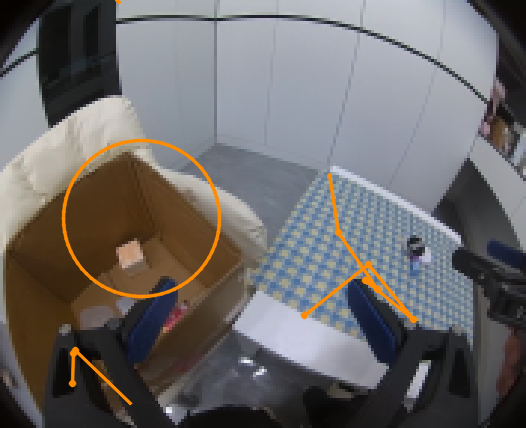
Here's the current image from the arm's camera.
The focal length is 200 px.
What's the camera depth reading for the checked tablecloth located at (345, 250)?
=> Around 0.38 meters.
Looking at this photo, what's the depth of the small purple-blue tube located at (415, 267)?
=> Around 0.34 meters.
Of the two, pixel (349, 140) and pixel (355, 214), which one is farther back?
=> Pixel (349, 140).
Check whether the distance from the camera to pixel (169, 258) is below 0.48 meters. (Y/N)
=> Y.
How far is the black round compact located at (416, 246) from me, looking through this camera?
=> Around 0.36 meters.
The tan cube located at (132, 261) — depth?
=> Around 0.32 meters.
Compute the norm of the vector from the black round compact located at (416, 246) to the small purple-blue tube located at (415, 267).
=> Around 0.05 meters.
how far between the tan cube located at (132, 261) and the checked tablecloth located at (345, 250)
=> Around 0.42 meters.
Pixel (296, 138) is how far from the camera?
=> Around 1.26 meters.
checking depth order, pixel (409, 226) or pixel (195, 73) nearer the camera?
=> Pixel (409, 226).
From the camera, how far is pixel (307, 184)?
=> Around 1.26 meters.
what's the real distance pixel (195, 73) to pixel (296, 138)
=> Around 0.80 meters.
